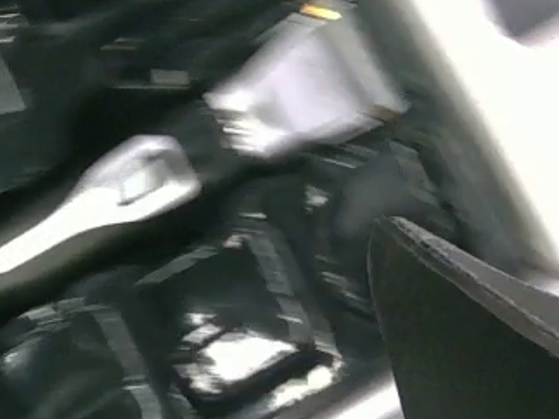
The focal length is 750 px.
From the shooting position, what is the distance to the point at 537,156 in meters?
0.32

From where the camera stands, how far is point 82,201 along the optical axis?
0.811 feet

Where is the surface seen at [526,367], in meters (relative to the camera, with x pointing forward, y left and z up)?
(0.094, -0.028, -0.018)

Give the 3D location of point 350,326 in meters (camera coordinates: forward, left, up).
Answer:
(0.262, -0.022, -0.039)

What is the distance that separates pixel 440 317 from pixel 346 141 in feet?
0.48

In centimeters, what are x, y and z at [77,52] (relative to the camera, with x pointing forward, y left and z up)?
(24.4, 6.9, 5.3)

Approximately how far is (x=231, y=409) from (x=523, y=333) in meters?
0.18

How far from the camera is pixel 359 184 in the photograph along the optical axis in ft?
0.85

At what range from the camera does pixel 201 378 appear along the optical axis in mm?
258

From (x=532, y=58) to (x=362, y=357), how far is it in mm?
141

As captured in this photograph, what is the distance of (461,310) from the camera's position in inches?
4.39

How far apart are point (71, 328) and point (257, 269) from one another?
66mm

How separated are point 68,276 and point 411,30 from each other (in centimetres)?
14.4

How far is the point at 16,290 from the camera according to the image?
246 millimetres

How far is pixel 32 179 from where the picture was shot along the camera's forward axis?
9.58 inches

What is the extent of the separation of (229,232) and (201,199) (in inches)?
0.58

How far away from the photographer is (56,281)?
0.25 metres

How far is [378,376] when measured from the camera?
0.864 ft
